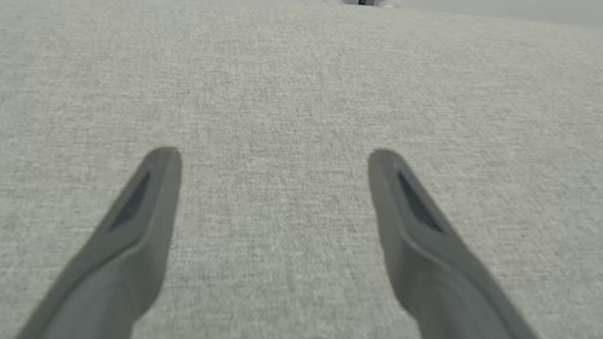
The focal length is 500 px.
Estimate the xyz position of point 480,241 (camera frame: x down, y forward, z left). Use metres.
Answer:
(0.023, 0.165, -0.057)

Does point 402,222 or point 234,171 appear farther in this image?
point 234,171

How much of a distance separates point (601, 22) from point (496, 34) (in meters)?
0.528

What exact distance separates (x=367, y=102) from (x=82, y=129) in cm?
11.5

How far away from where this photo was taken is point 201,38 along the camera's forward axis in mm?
242

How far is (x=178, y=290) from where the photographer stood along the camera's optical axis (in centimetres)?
13.6

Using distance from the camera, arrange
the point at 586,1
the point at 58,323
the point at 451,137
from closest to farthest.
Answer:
1. the point at 58,323
2. the point at 451,137
3. the point at 586,1

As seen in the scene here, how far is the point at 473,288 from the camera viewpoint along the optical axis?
74 mm

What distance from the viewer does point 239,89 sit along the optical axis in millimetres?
211

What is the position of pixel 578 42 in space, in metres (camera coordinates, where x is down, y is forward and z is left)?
(-0.080, 0.309, -0.173)

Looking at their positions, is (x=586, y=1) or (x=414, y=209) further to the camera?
(x=586, y=1)

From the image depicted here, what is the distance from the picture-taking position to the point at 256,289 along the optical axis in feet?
0.459

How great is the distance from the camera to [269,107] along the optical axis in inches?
7.98

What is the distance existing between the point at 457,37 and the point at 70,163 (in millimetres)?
218

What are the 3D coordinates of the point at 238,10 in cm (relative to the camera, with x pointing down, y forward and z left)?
(-8.9, 27.3, 3.5)

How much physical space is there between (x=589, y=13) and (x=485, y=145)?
623mm

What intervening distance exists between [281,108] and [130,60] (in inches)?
2.91

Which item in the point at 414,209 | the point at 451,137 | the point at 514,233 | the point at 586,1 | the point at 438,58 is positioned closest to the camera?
the point at 414,209

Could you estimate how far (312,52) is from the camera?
9.68 inches

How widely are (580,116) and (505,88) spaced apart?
35mm

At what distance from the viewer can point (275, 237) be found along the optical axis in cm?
15.4

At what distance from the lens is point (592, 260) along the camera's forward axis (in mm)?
166

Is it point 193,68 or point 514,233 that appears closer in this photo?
point 514,233
